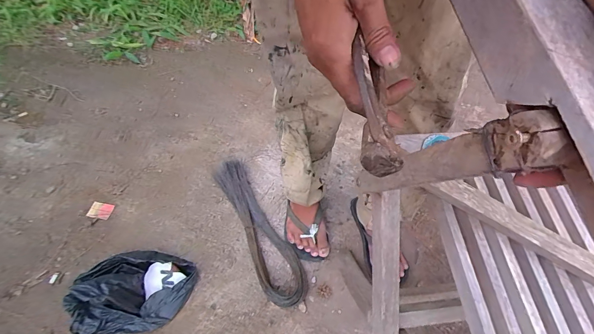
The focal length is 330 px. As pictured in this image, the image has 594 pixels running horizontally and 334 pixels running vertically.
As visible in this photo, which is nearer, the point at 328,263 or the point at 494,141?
the point at 494,141

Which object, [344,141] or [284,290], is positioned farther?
[344,141]

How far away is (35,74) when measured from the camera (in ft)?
3.94

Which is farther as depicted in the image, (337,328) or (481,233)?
(337,328)

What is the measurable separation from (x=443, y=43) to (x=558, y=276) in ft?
1.12

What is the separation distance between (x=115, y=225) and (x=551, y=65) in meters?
0.94

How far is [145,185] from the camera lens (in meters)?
0.94

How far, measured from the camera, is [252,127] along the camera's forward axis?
1114 mm

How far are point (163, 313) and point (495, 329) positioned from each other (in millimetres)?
638

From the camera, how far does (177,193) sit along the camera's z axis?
93.7cm

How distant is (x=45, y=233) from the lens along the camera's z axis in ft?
2.72

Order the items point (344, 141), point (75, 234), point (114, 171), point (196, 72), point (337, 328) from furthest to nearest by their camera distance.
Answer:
point (196, 72), point (344, 141), point (114, 171), point (75, 234), point (337, 328)

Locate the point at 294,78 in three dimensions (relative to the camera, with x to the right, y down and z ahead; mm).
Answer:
(-3, -145, 535)

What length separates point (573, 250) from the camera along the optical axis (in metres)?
0.40

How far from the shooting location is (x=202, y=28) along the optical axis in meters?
1.43

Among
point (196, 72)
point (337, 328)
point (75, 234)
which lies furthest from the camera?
point (196, 72)

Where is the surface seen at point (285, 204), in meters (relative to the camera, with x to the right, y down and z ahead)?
(-0.031, 0.107, 0.926)

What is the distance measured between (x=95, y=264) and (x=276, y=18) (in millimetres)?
721

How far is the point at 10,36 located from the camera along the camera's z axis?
134.8 centimetres

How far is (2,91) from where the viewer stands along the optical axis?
3.711 feet

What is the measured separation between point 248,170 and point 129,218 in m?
0.34

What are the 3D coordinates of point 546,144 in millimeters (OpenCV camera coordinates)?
(134, -12, 176)

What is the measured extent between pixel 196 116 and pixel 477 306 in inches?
38.75
